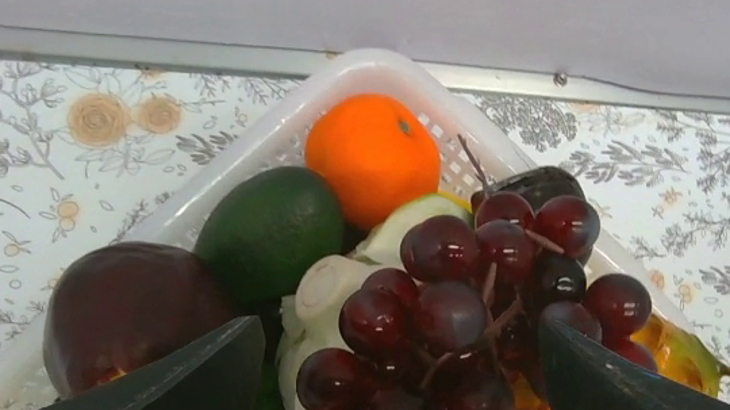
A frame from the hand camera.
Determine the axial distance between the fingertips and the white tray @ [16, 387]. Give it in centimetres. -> About 3.0 centimetres
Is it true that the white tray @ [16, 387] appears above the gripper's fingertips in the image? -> No
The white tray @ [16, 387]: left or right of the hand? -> Left
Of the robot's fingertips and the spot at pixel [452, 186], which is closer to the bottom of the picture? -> The robot's fingertips
